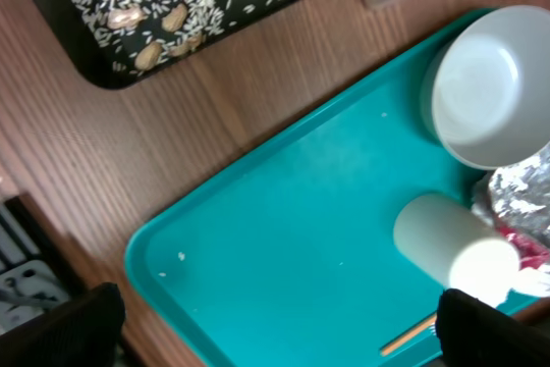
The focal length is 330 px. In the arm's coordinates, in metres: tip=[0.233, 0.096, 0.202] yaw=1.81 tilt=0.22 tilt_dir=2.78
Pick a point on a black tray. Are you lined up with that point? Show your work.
Black tray: pixel (102, 49)
Spot straight below the gripper: (251, 159)
Offset right in the picture ≈ -0.116 m
Offset up in the picture ≈ 0.089 m
Picture right, in the arm's axes = (cos(yaw), sin(yaw)) = (cos(1.81), sin(1.81)) = (-0.237, 0.972)
Picture up, in the arm's axes = (-sin(yaw), cos(yaw)) = (-0.972, -0.237)
Move = offset right × picture right + offset up × picture up = -0.116 × (-0.237, 0.972) + 0.089 × (-0.972, -0.237) = (-0.059, -0.134) m
Target = tip + move = (0.233, 0.096) + (-0.059, -0.134) = (0.174, -0.038) m
Distance to move = √((-0.059)² + (-0.134)²) = 0.146 m
Lined up (within 0.02 m)? 0.146 ≥ 0.02, so no
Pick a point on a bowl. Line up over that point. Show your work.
Bowl: pixel (505, 87)
Spot straight below the gripper: (251, 159)
Offset right in the picture ≈ 0.227 m
Offset up in the picture ≈ 0.063 m
Picture right, in the arm's axes = (cos(yaw), sin(yaw)) = (cos(1.81), sin(1.81)) = (-0.237, 0.972)
Picture up, in the arm's axes = (-sin(yaw), cos(yaw)) = (-0.972, -0.237)
Move = offset right × picture right + offset up × picture up = 0.227 × (-0.237, 0.972) + 0.063 × (-0.972, -0.237) = (-0.115, 0.206) m
Target = tip + move = (0.233, 0.096) + (-0.115, 0.206) = (0.118, 0.302) m
Distance to move = √((-0.115)² + 0.206²) = 0.236 m
Lined up before moving (within 0.02 m)? 0.236 ≥ 0.02, so no
